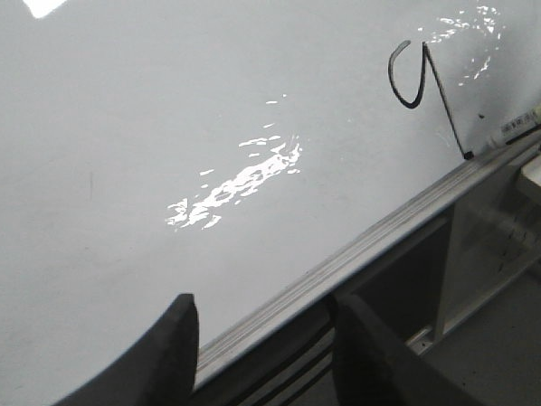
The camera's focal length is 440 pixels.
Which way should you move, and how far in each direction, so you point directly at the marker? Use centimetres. Right by 18.1 cm; up by 1.9 cm
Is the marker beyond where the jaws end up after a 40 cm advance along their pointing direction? No
